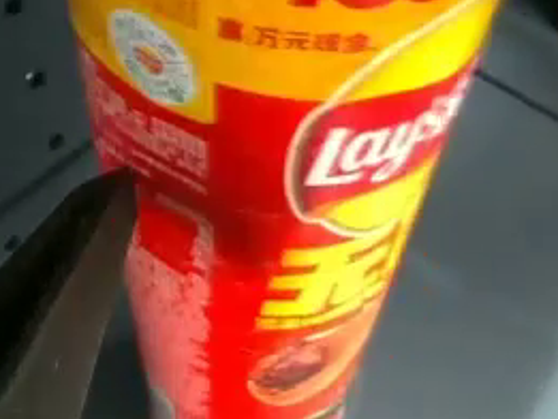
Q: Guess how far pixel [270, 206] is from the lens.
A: 11.1 centimetres.
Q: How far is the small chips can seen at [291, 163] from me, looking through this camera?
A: 10.3 centimetres.
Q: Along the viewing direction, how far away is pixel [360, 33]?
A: 8.5 centimetres.
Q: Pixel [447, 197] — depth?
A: 30.0 centimetres.
